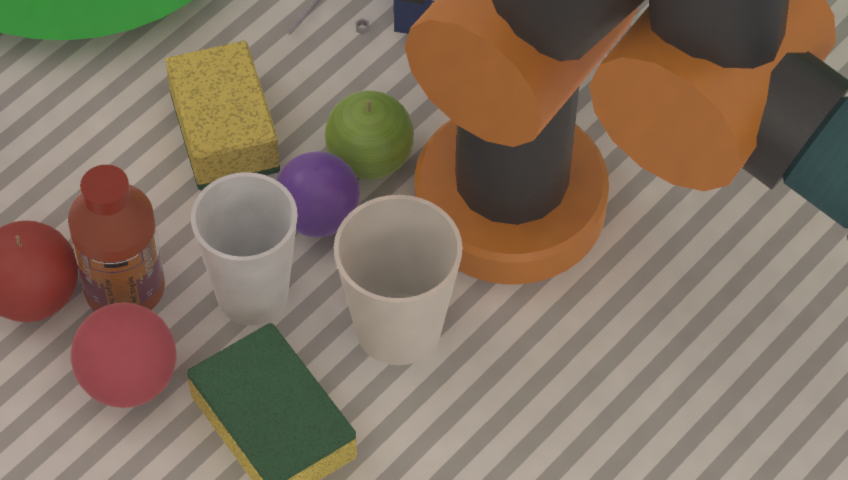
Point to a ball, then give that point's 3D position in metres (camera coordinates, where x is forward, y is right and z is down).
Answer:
[320,191], at (1.474, -0.068, -0.032)

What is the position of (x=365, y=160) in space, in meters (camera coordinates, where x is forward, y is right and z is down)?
(1.506, -0.039, -0.053)

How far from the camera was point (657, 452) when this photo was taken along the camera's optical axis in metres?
1.429

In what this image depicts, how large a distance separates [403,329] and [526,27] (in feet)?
0.737

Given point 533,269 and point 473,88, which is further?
point 533,269

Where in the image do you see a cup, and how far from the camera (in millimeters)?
[398,266], 1469 millimeters

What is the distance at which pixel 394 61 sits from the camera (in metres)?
1.601

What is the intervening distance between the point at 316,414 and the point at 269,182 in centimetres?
15.1

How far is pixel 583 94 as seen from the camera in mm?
1586

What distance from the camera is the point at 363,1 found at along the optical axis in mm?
1632

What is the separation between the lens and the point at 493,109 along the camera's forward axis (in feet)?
4.435

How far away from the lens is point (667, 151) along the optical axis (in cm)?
127.8

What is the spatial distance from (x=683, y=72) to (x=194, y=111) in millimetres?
425

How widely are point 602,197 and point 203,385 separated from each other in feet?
0.969

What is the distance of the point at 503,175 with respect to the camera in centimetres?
143.8

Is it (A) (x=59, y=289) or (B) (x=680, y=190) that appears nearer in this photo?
(A) (x=59, y=289)

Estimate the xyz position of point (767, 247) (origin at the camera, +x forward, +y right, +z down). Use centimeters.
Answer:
(151.6, 23.2, 0.5)

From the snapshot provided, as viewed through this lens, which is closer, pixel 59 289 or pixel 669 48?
pixel 669 48

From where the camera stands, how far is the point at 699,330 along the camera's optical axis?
148.0 centimetres
